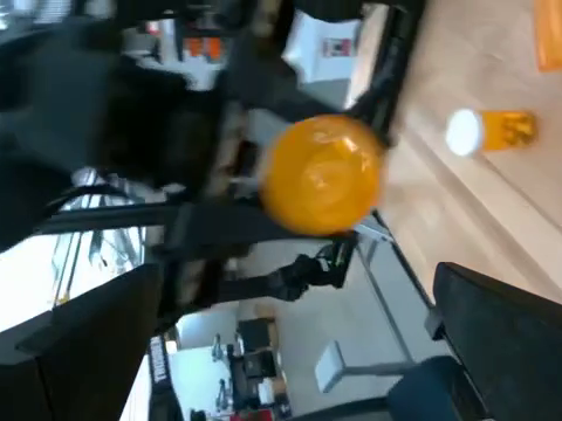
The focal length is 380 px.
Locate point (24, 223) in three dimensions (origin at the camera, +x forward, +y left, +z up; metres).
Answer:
(0.188, 0.134, -0.007)

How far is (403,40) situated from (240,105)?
445 mm

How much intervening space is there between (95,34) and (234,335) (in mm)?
4810

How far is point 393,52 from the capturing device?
565 mm

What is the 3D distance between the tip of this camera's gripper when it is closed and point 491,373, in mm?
52

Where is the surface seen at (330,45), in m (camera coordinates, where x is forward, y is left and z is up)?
(2.124, -0.273, 0.923)

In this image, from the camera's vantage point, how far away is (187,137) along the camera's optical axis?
0.605ft

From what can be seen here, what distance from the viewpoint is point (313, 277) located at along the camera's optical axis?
0.886 m

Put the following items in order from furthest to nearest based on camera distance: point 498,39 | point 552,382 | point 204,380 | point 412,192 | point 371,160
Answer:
point 204,380
point 412,192
point 498,39
point 371,160
point 552,382

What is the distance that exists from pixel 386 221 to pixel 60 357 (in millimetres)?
665

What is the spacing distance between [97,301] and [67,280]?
369.8 cm

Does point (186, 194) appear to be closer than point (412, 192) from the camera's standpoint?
Yes

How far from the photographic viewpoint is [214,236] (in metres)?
0.179

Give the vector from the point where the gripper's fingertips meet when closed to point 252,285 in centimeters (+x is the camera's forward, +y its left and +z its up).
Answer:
(74.5, 7.1, -15.2)

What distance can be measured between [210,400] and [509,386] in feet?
15.546

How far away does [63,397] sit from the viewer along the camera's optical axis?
6.2cm

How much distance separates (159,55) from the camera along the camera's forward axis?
8.106 ft

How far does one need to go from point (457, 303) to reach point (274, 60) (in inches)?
5.57

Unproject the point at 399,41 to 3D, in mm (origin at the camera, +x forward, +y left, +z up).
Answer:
(553, -170, 244)

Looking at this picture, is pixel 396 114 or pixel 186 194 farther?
pixel 396 114

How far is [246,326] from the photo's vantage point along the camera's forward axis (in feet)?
15.480

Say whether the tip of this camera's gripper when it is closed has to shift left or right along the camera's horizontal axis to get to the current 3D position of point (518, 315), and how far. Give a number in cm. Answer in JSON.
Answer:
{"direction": "right", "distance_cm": 4.3}

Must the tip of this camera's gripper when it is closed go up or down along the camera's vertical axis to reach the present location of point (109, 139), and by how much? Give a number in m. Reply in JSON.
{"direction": "up", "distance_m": 0.050}

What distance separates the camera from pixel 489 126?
36.7 cm

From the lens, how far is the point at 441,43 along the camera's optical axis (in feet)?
1.637

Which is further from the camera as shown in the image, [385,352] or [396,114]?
[385,352]

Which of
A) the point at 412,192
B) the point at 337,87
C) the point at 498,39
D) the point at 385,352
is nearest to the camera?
the point at 498,39
